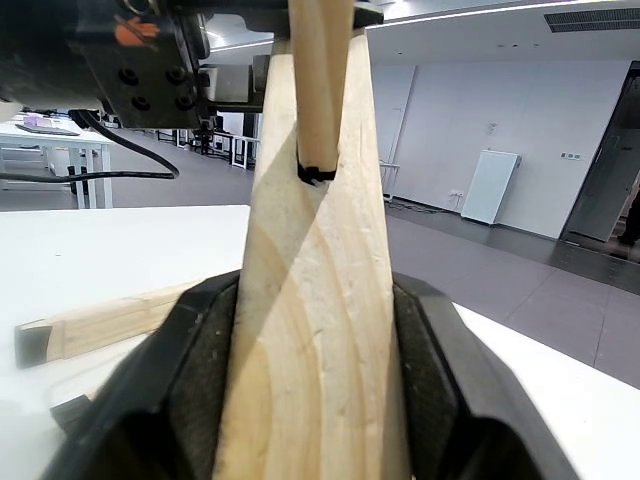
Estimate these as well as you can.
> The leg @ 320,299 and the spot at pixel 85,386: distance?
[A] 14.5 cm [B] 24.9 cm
B
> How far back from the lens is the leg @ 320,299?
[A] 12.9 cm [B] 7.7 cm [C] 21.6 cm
B
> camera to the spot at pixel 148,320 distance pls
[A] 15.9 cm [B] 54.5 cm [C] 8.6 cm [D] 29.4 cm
D
